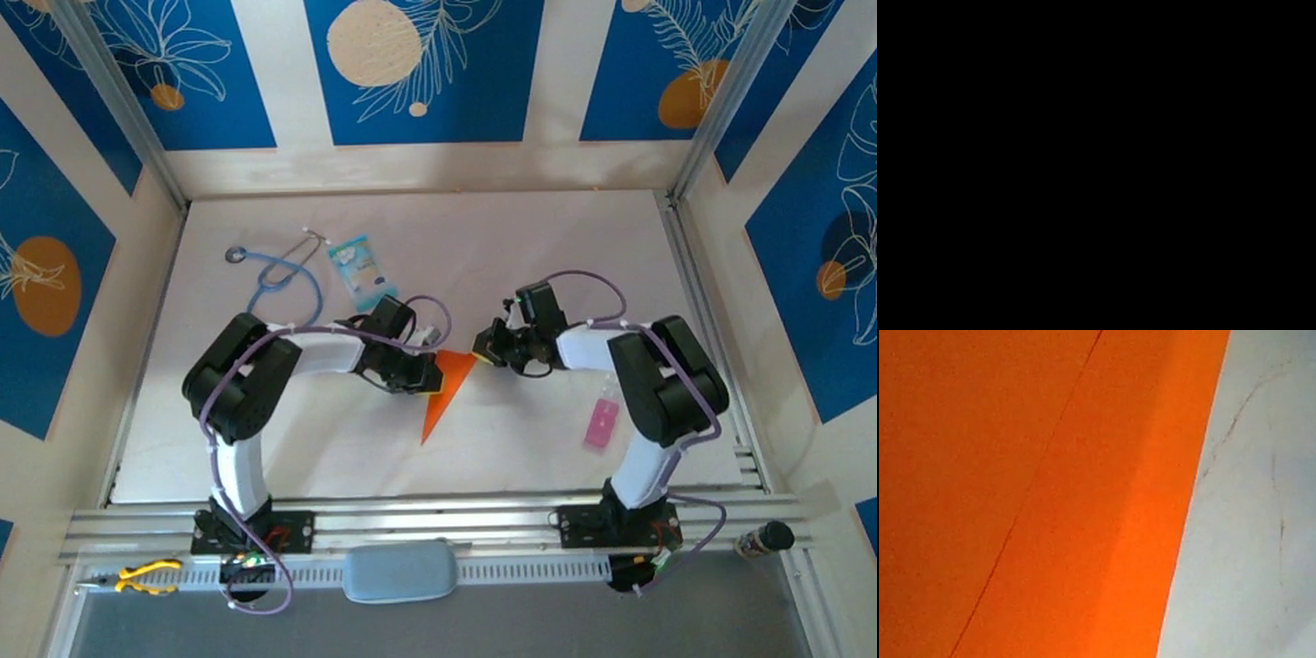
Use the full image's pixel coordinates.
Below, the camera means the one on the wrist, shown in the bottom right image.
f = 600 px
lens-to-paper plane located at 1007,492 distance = 8 centimetres.
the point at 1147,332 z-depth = 9 centimetres.
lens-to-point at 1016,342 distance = 7 centimetres.
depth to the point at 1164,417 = 10 centimetres.
